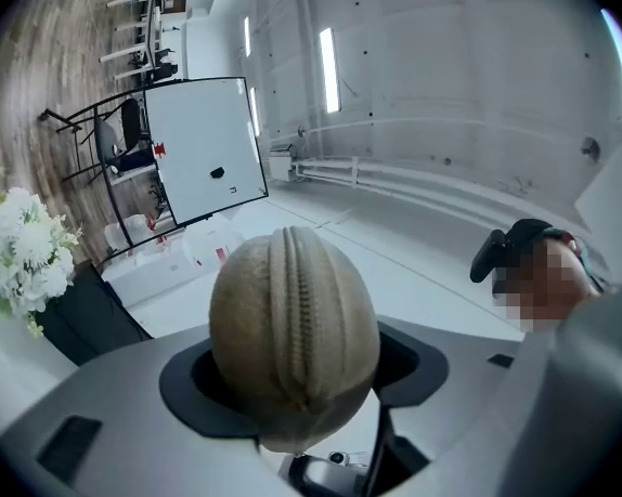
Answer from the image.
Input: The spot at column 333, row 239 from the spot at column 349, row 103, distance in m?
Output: Around 2.52m
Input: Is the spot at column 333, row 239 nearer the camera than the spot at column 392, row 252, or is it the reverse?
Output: The spot at column 392, row 252
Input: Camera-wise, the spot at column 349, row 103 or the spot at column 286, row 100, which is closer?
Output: The spot at column 349, row 103
